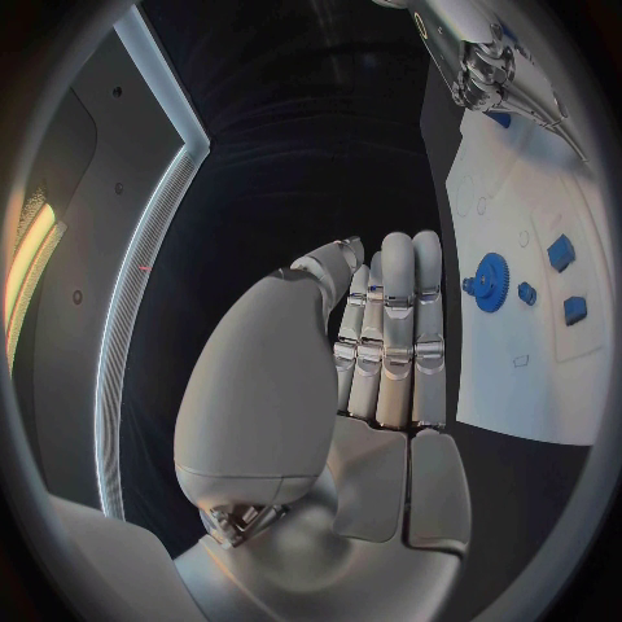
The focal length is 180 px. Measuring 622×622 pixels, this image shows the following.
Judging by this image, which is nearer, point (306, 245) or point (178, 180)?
point (306, 245)

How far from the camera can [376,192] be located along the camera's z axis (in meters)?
0.644

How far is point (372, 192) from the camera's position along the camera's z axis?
2.128 feet

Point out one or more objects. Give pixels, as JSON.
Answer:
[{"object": "blue gear", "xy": [487, 277]}]

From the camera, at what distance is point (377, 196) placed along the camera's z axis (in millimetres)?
639

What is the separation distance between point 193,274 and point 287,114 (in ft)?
3.508

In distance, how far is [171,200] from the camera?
3.458 feet

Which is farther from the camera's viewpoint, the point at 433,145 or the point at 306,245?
the point at 306,245

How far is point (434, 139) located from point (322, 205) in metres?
0.475

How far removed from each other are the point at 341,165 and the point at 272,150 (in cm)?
46.8

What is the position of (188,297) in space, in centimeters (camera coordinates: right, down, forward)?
(-66.2, -5.6, 79.6)

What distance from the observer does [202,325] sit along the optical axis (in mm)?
731

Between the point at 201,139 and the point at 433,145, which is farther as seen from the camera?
the point at 201,139

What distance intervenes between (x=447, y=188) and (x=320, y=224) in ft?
1.566

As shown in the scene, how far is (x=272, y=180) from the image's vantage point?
814 millimetres

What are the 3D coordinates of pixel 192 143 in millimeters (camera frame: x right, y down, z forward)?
(-1104, -1227, 1097)

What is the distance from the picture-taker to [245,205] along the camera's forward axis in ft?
2.708

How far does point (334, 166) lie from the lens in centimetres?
72.6
